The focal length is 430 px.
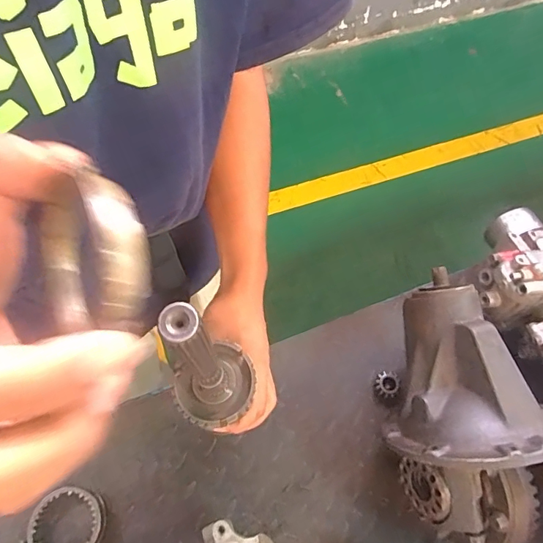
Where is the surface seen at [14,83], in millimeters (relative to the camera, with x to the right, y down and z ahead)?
(-122, -89, 201)

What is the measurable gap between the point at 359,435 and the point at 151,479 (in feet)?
0.903

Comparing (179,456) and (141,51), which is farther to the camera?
(179,456)

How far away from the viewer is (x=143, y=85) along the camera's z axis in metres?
0.259

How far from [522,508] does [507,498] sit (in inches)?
0.59

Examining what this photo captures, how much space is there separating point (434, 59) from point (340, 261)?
112.0cm

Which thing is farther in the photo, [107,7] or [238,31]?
[238,31]

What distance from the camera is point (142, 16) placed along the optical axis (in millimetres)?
233

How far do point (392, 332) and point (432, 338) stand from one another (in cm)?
11.5

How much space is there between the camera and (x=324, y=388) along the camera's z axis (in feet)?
1.934

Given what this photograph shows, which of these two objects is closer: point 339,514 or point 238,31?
point 238,31

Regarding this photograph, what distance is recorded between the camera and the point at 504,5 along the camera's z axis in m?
1.916

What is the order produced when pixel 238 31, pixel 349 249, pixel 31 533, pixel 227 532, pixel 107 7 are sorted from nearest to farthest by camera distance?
pixel 107 7 < pixel 238 31 < pixel 227 532 < pixel 31 533 < pixel 349 249

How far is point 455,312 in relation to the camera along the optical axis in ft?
1.604

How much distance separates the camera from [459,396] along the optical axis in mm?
469

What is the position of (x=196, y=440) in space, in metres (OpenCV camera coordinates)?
(-0.098, 0.221, 0.565)

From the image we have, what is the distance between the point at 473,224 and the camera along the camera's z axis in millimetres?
1466

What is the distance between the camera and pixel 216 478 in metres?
0.552

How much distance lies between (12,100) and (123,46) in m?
0.070

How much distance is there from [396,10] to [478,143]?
664 millimetres

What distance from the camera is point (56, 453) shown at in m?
0.115

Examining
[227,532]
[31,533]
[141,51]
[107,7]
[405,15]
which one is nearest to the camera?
[107,7]

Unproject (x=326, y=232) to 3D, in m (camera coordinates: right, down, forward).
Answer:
(0.217, -0.153, 1.674)
